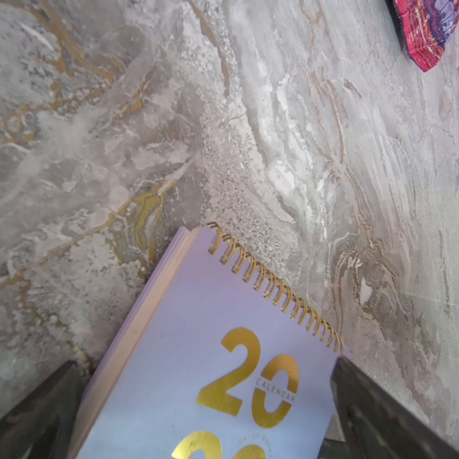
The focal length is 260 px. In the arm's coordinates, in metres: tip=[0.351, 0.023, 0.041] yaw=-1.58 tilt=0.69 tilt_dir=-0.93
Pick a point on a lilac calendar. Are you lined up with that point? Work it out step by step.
Lilac calendar: at (181, 396)
Spot straight below the gripper: (189, 353)
Gap right in the picture: about -0.005 m
Gap up in the picture: about -0.016 m
Picture right, in the arm's axes = (cos(yaw), sin(yaw)) = (cos(-1.58), sin(-1.58)) = (-0.009, -1.000)
Picture up, in the arm's axes = (-sin(yaw), cos(yaw)) = (1.000, -0.009)
Move = gap right * picture right + gap up * picture up = -0.005 * (-0.009, -1.000) + (-0.016) * (1.000, -0.009) = (-0.016, 0.005) m
New position = tip + move = (0.351, 0.023) + (-0.016, 0.005) = (0.335, 0.028) m
Distance to move = sqrt((-0.016)^2 + 0.005^2) = 0.017 m
Lined up (within 0.02 m)? 0.017 < 0.02, so yes
